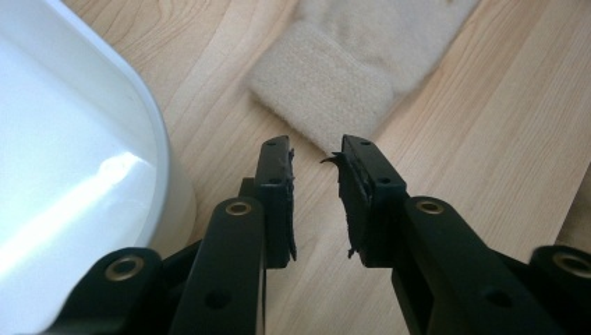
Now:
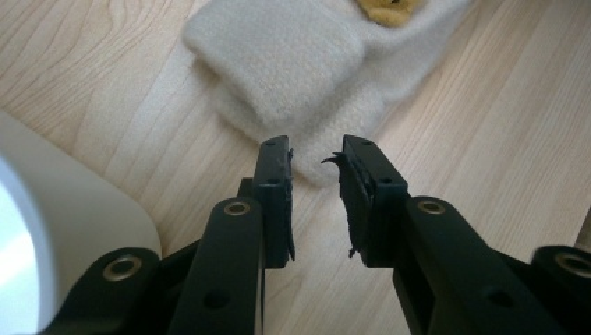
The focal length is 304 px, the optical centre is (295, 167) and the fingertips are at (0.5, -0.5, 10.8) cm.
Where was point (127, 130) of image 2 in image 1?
[169, 104]
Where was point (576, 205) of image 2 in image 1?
[562, 194]
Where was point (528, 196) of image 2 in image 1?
[519, 183]
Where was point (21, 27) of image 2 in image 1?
[85, 14]
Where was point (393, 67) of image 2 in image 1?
[402, 64]
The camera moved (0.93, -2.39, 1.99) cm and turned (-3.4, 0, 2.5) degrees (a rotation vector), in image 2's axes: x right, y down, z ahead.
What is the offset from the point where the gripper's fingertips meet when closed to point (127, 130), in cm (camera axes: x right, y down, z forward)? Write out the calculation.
Same point in image 1: (169, 104)
Lens distortion: small
With the camera's turn undone = (169, 104) rotated by (3.4, 0, -2.5) degrees = (164, 91)
Shift in y = 91 - 130 = -39 px
Pixels from centre = 91 - 167 = -76 px
Depth = (focal length · move down - pixels from centre · move ahead) / shift = (304 · (-2.39) - (-76) · 1.99) / (-39) = (-726.56 - (-151.24)) / (-39) = -575.32 / (-39) = 14.8 cm
Right of the camera = (x - centre x) · depth / focal length = (127 - 295) · 14.8 / 304 = -8.2 cm
Down from the camera = (y - centre y) · depth / focal length = (130 - 167) · 14.8 / 304 = -1.8 cm
Offset = (right, down, depth) - fingertips = (-8.2, -1.8, 14.8) - (0.5, -0.5, 10.8) = (-8.7, -1.3, 4.0) cm
Between the fingers? no
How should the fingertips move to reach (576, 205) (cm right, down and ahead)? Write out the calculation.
Same point in image 1: (562, 194)
Lens distortion: small
With the camera's turn undone = (562, 194) rotated by (3.4, 0, -2.5) degrees = (562, 164)
Shift in y = 164 - 205 = -41 px
Pixels from centre = 164 - 167 = -3 px
Depth = (focal length · move down - pixels from centre · move ahead) / shift = (304 · (-2.39) - (-3) · 1.99) / (-41) = (-726.56 - (-5.97)) / (-41) = -720.59 / (-41) = 17.6 cm
Right of the camera = (x - centre x) · depth / focal length = (576 - 295) · 17.6 / 304 = 16.3 cm
Down from the camera = (y - centre y) · depth / focal length = (205 - 167) · 17.6 / 304 = 2.2 cm
Offset = (right, down, depth) - fingertips = (16.3, 2.2, 17.6) - (0.5, -0.5, 10.8) = (15.8, 2.7, 6.8) cm
Between the fingers? no
